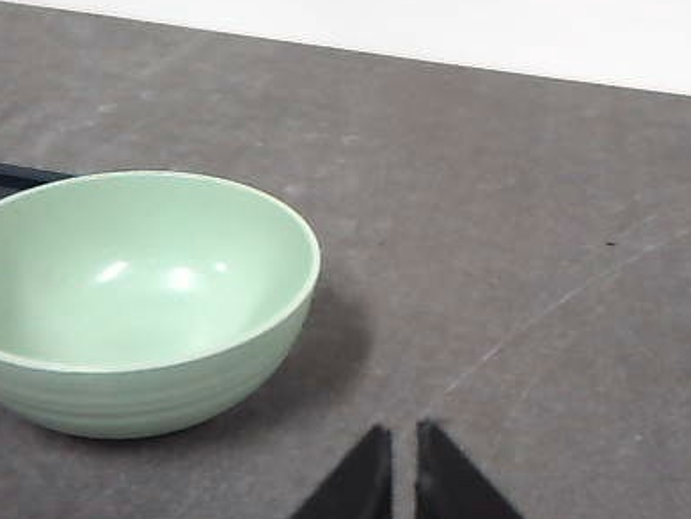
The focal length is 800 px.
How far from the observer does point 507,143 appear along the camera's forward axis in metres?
0.566

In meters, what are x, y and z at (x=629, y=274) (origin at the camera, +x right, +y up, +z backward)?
(0.152, -0.008, -0.420)

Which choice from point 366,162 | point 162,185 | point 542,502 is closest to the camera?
point 542,502

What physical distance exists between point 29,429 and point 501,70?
1.735 feet

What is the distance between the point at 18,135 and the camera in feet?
1.698

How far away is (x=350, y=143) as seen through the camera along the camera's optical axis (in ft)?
1.794

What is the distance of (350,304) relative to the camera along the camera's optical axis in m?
0.383

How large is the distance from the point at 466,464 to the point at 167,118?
48.5 cm

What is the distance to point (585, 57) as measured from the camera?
0.687 metres

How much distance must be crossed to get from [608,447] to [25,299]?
0.241 metres

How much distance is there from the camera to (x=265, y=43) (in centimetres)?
71.9

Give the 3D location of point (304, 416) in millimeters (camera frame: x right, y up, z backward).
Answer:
(-16, -61, -316)

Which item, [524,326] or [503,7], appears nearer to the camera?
[524,326]

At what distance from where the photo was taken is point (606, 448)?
306 millimetres

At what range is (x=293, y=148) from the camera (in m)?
0.531

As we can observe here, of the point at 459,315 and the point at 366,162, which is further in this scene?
the point at 366,162

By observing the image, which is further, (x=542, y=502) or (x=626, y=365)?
(x=626, y=365)

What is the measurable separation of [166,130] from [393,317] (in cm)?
24.3

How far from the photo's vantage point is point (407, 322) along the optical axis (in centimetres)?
37.2

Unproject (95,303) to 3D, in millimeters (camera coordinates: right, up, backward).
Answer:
(-110, -19, -363)

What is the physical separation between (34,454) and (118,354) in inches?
2.35

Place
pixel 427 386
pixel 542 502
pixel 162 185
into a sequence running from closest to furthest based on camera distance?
1. pixel 542 502
2. pixel 427 386
3. pixel 162 185
